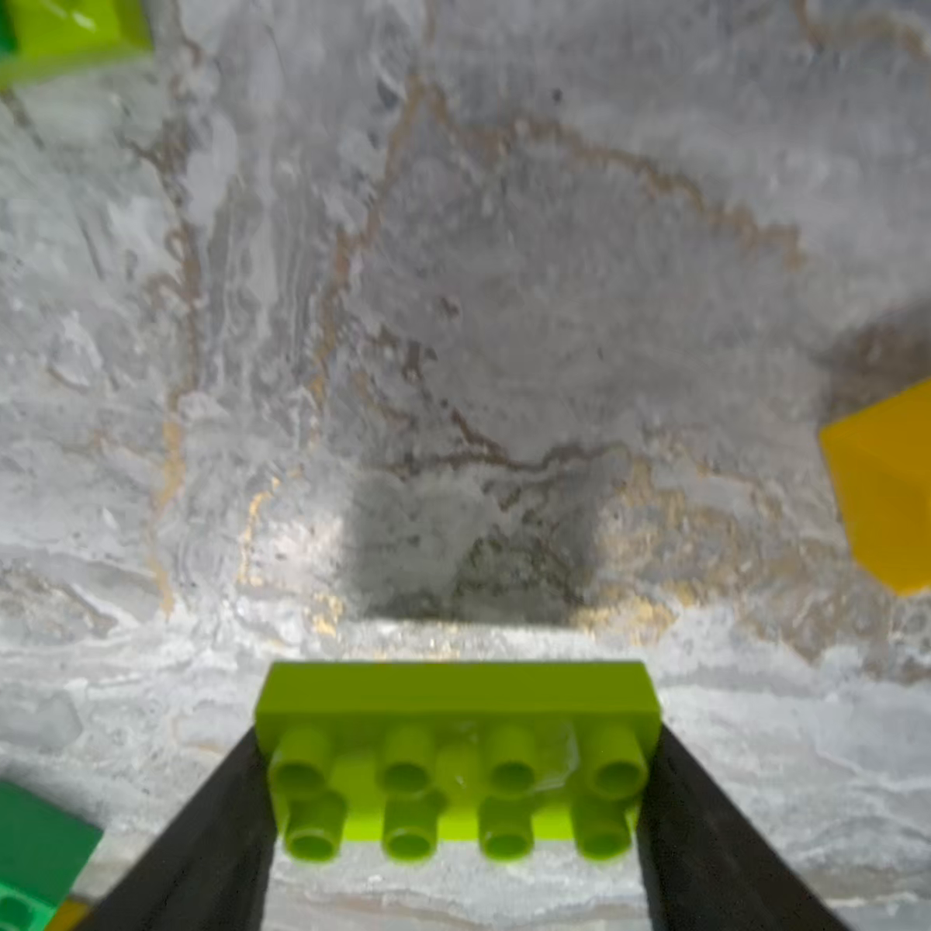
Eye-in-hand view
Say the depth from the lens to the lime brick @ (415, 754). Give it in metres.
Roughly 0.08 metres
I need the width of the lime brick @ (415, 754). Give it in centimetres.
Roughly 3 centimetres
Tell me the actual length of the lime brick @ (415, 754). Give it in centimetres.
Roughly 6 centimetres
